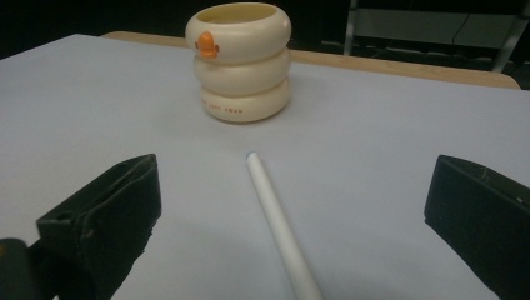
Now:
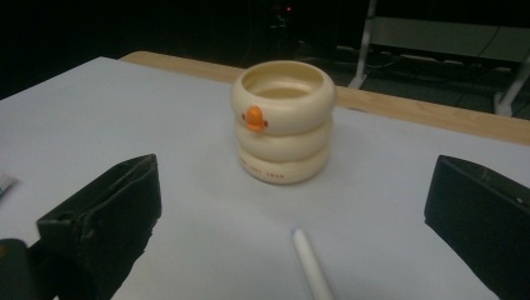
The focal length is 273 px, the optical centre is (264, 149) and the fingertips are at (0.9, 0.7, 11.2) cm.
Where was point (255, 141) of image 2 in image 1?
[211, 73]
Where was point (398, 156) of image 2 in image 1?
[360, 98]
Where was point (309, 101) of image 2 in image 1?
[261, 27]
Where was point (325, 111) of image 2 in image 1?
[278, 39]
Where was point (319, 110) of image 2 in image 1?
[272, 36]
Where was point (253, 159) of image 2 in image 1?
[212, 97]
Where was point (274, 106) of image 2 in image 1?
[225, 31]
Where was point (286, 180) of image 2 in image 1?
[246, 117]
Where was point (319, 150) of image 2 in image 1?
[277, 85]
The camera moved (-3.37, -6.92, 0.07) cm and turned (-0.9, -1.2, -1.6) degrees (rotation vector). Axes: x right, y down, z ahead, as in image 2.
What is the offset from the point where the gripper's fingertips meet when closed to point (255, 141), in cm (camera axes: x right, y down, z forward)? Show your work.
In image 1: (211, 73)
Lens distortion: small
Corrected for the turn = (211, 73) rotated by (0.9, 1.2, 1.6) degrees = (219, 67)
Parallax in y = 67 - 141 = -74 px
Pixels from centre = 67 - 149 = -82 px
Depth = (focal length × move down - pixels from centre × move ahead) / parallax = (273 × (-6.92) - (-82) × 0.07) / (-74) = (-1889.16 - (-5.74)) / (-74) = -1883.42 / (-74) = 25.5 cm
Right of the camera = (x - centre x) × depth / focal length = (255 - 264) × 25.5 / 273 = -0.8 cm
Down from the camera = (y - centre y) × depth / focal length = (141 - 149) × 25.5 / 273 = -0.7 cm
From the fingertips = (right, down, depth) - fingertips = (-0.8, -0.7, 25.5) - (0.9, 0.7, 11.2) = (-1.7, -1.4, 14.3) cm
Between the fingers? no
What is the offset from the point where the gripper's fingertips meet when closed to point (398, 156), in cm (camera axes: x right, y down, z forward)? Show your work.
In image 1: (360, 98)
Lens distortion: small
Corrected for the turn = (360, 98) rotated by (0.9, 1.2, 1.6) degrees = (368, 96)
Parallax in y = 96 - 156 = -60 px
Pixels from centre = 96 - 149 = -53 px
Depth = (focal length × move down - pixels from centre × move ahead) / parallax = (273 × (-6.92) - (-53) × 0.07) / (-60) = (-1889.16 - (-3.71)) / (-60) = -1885.45 / (-60) = 31.4 cm
Right of the camera = (x - centre x) × depth / focal length = (398 - 264) × 31.4 / 273 = 15.4 cm
Down from the camera = (y - centre y) × depth / focal length = (156 - 149) × 31.4 / 273 = 0.8 cm
From the fingertips = (right, down, depth) - fingertips = (15.4, 0.8, 31.4) - (0.9, 0.7, 11.2) = (14.5, 0.1, 20.2) cm
Between the fingers? no
